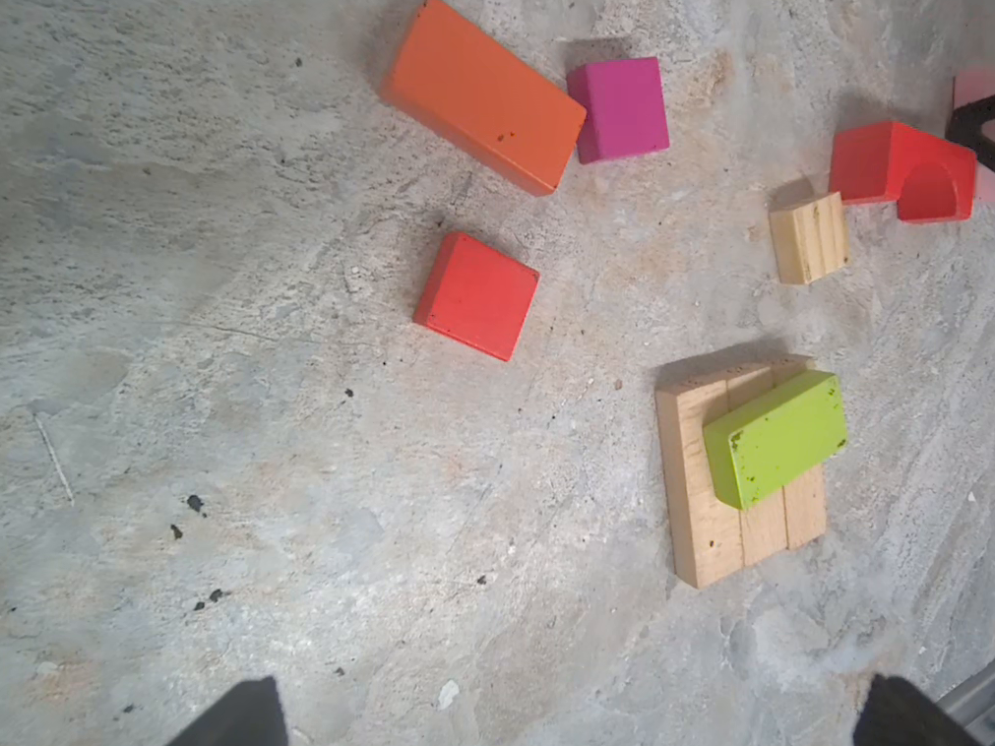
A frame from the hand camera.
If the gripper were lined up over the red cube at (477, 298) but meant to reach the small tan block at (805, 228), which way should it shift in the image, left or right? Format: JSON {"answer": "right"}
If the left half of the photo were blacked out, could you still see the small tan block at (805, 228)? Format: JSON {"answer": "yes"}
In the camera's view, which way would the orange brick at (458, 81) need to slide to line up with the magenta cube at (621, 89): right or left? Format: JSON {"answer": "right"}
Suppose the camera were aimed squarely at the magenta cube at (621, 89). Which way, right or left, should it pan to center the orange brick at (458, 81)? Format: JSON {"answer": "left"}
